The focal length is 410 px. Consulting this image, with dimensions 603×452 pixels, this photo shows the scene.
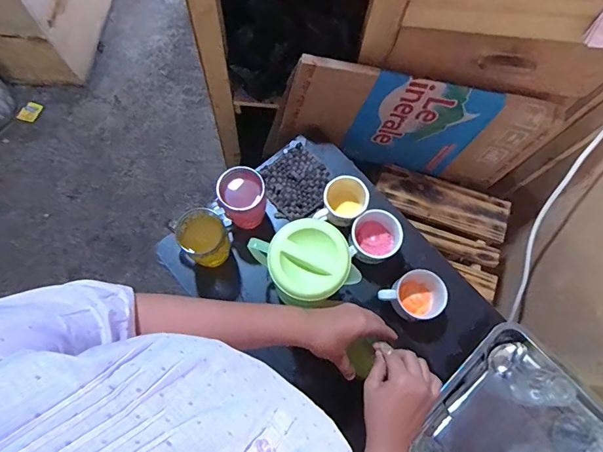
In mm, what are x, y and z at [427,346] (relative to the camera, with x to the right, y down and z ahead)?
(221, 211, 712)

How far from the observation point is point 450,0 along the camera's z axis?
0.596 meters

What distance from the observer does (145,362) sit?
0.915 ft

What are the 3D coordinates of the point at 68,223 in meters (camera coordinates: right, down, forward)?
(-0.879, -0.011, 1.531)

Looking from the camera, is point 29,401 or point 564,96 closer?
point 29,401

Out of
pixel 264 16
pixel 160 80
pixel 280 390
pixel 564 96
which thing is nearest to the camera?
pixel 280 390

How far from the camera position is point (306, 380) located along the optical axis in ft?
2.231

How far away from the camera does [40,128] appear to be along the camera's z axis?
1653 millimetres

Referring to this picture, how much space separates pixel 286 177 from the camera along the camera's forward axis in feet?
2.554

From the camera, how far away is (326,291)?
20.95 inches

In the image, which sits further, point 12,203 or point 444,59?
point 12,203

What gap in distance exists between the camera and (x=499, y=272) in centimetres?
110.4

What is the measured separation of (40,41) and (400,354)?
1619 mm

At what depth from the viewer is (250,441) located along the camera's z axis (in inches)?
11.34

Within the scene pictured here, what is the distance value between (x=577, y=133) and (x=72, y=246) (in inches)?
62.14

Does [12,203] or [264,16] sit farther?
[12,203]

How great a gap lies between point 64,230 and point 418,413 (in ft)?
4.843

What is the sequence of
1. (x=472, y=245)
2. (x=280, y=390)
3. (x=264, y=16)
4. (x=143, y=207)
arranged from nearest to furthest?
(x=280, y=390) < (x=264, y=16) < (x=472, y=245) < (x=143, y=207)

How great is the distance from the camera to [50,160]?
62.55 inches

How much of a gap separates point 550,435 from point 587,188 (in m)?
0.482

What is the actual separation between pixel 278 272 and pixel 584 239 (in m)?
0.680

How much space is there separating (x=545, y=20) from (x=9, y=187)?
1.797 meters

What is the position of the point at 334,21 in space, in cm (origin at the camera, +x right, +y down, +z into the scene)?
(5.5, -34.3, 68.0)
